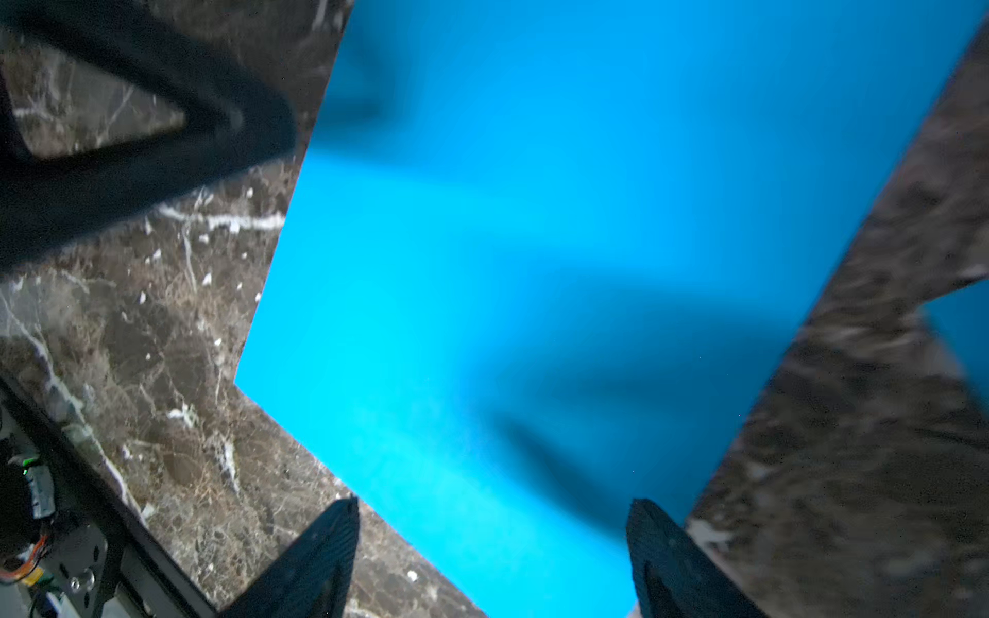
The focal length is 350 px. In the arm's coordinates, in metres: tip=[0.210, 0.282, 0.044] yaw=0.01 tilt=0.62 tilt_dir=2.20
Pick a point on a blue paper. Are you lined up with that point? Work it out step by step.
Blue paper: pixel (589, 185)
Going straight down, the gripper lands at: (520, 475)
Gap right in the image ≈ 0.023 m
Gap up in the image ≈ 0.090 m
Image right, in the arm's axes = (cos(yaw), sin(yaw)) = (cos(0.01), sin(0.01)) = (1.000, 0.010)
Image up, in the arm's axes = (-sin(yaw), cos(yaw)) = (-0.010, 1.000)
Move = gap right × image right + gap up × image up = 0.023 × (1.000, 0.010) + 0.090 × (-0.010, 1.000) = (0.022, 0.090) m
Target = tip + move = (0.210, 0.282) + (0.022, 0.090) = (0.232, 0.372) m
Distance to move = √(0.022² + 0.090²) = 0.093 m
Lined up (within 0.02 m)? 0.093 ≥ 0.02, so no
